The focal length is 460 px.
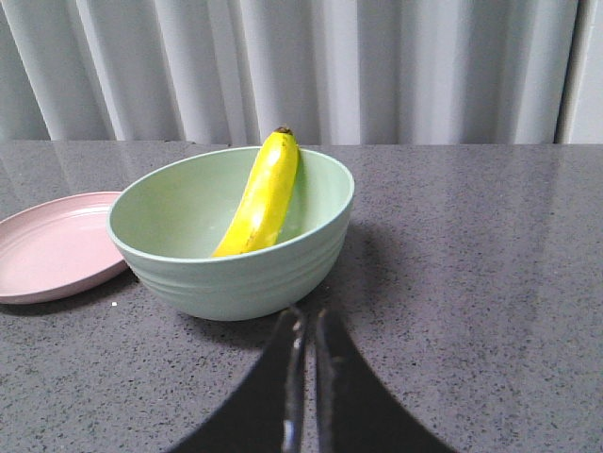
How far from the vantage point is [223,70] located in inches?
28.72

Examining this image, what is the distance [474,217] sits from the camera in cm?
48.7

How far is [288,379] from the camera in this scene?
82 mm

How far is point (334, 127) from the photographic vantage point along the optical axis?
0.72 m

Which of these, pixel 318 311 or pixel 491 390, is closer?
pixel 491 390

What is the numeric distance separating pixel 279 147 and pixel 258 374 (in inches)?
13.62

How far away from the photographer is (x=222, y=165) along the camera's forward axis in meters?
0.46

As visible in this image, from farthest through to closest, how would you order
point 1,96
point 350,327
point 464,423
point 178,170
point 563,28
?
point 1,96
point 563,28
point 178,170
point 350,327
point 464,423

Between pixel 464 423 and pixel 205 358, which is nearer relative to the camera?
pixel 464 423

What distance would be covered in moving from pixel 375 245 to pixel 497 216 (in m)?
0.14

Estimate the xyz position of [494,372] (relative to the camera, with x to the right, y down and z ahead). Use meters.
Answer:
(0.126, 0.104, 0.310)

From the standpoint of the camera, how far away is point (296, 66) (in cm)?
69.0

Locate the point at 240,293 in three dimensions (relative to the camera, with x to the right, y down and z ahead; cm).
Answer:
(-4.3, 5.2, 31.0)

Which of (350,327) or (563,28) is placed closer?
(350,327)

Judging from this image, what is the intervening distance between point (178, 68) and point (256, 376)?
2.366 ft

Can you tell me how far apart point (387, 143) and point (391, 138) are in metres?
0.01

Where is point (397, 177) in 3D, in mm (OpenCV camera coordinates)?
(117, -49, 589)

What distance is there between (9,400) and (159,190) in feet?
0.65

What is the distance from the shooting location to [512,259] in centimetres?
41.8

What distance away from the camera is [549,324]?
344 millimetres

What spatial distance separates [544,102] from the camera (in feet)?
2.02

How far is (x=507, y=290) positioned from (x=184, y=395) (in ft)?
0.86

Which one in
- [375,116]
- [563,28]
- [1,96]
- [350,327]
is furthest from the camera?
[1,96]
